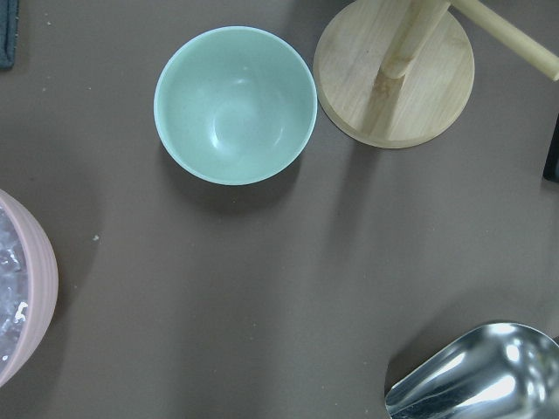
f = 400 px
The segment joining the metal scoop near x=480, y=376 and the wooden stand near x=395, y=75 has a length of 272mm.
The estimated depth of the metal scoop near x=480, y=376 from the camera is 337mm.
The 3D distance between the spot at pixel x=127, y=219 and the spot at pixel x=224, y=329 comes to 138mm.
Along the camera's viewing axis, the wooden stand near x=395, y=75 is 368mm out.
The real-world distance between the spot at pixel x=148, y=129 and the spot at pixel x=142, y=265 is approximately 131mm.
